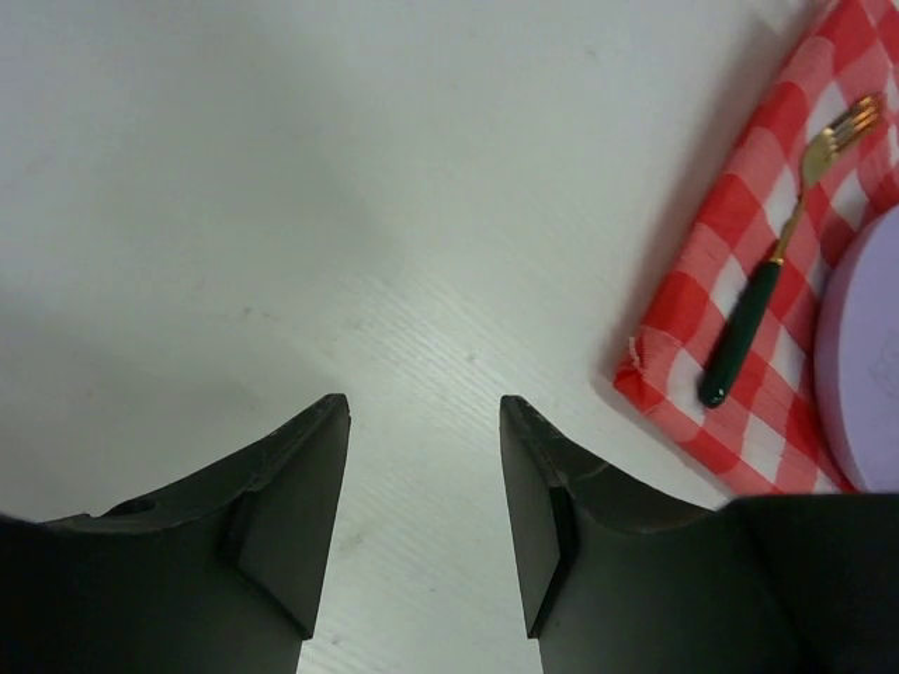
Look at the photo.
The fork at x=829, y=146 lies roughly 27.6 cm from the fingertips.
The side offset from the fingertips to the dark handle at x=722, y=368 works out to 13.3 cm to the right.
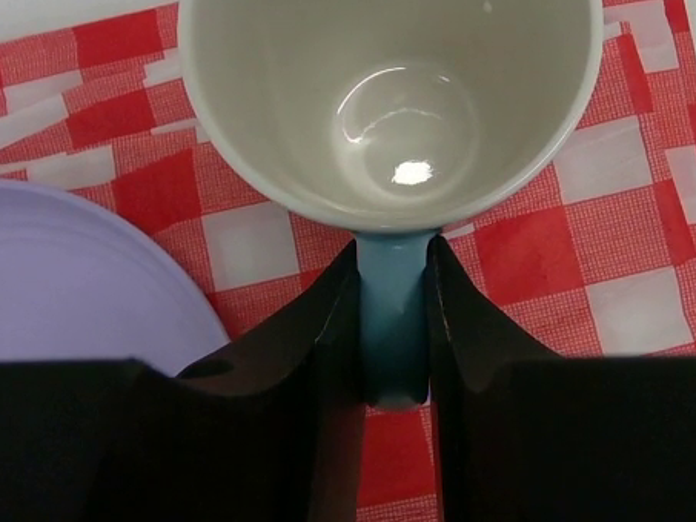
The lilac plate at x=37, y=275 lies roughly 14.9 cm from the fingertips.
The side offset from the fingertips to the cup at x=392, y=8 works out to 0.2 cm to the left.
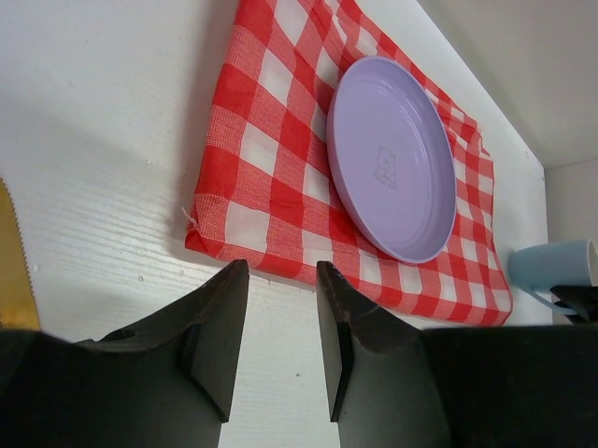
The red-and-white checked cloth at x=268, y=209 lies roughly 9.9 cm from the fingertips.
